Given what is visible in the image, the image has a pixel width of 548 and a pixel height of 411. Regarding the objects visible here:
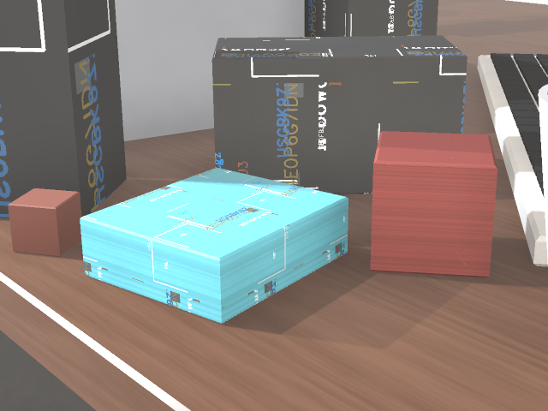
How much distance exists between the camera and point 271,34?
0.610m

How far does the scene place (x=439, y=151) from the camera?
14.84 inches

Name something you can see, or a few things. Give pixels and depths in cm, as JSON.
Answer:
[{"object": "cube", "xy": [45, 222], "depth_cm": 39.5}]

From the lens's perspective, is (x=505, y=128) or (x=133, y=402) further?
(x=505, y=128)

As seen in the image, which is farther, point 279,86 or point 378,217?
point 279,86

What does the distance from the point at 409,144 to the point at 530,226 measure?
66mm

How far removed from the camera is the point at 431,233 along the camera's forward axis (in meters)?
0.370

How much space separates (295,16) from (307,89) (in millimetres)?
173

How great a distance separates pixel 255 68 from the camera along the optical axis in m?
0.453

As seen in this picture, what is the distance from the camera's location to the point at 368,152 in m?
0.469

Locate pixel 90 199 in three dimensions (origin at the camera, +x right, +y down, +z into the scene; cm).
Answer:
(-9.1, -0.3, 44.8)

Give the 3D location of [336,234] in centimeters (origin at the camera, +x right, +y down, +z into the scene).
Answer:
(2.7, 1.2, 39.0)

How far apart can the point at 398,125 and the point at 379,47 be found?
4.5 cm

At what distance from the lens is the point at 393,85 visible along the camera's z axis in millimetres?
457

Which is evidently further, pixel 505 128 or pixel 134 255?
pixel 505 128

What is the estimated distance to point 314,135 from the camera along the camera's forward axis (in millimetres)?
465

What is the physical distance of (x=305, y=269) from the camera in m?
0.375

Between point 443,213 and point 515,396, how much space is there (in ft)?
0.320
